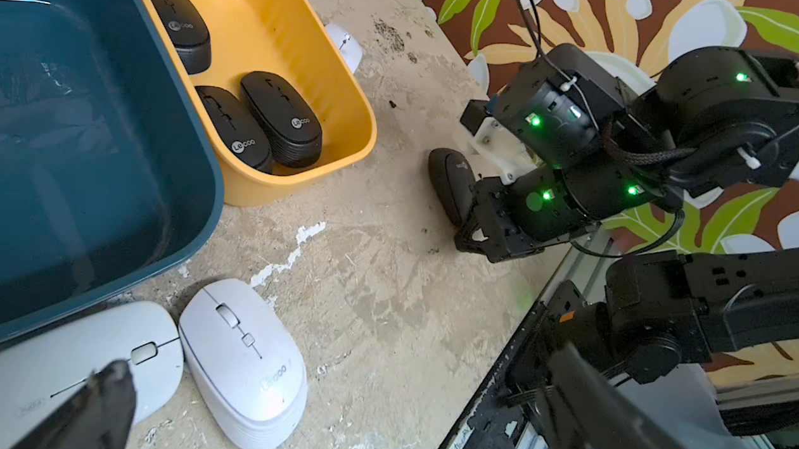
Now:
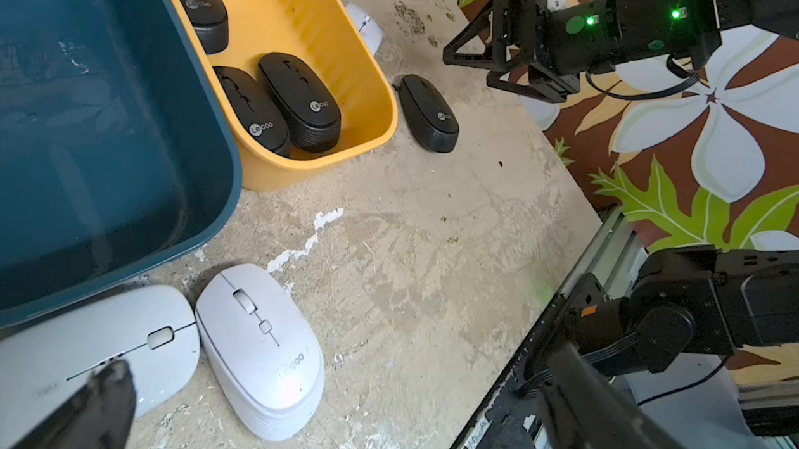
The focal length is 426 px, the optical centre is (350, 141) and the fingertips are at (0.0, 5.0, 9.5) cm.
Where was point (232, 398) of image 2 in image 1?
[216, 412]
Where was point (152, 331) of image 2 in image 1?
[136, 347]
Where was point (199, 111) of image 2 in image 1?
[181, 130]
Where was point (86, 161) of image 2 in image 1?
[68, 181]
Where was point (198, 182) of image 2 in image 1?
[180, 199]
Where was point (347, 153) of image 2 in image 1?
[328, 168]
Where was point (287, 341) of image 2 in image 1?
[270, 353]
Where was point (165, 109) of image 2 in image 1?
[148, 128]
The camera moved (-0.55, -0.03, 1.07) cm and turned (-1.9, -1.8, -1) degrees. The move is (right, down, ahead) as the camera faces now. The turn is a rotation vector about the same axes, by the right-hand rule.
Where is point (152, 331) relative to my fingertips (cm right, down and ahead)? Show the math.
Same point in image 1: (136, 347)
Lens distortion: small
Without the rotation = (136, 347) rotated by (1.9, 1.8, 1) degrees = (152, 323)
Disparity in y = 323 - 331 = -8 px, too small to triangulate
Estimated depth ≈ 22.5 cm
Right of the camera ≈ -10.5 cm
Down from the camera ≈ 9.4 cm
From the fingertips = (right, down, depth) - fingertips = (-10.5, 9.4, 22.5) - (0.0, 5.0, 9.5) = (-10.5, 4.4, 13.0) cm
Between the fingers? no
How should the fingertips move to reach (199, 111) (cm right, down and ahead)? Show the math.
Same point in image 1: (181, 130)
Lens distortion: small
Without the rotation = (181, 130) rotated by (1.9, 1.8, 1) degrees = (196, 113)
Disparity in x = 196 - 199 = -3 px, too small to triangulate
Estimated depth ≈ 27.1 cm
Right of the camera = (x - centre x) * depth / focal length = (199 - 350) * 27.1 / 426 = -9.6 cm
Down from the camera = (y - centre y) * depth / focal length = (111 - 141) * 27.1 / 426 = -1.9 cm
From the fingertips = (right, down, depth) - fingertips = (-9.6, -1.9, 27.1) - (0.0, 5.0, 9.5) = (-9.6, -6.9, 17.6) cm
Between the fingers? no
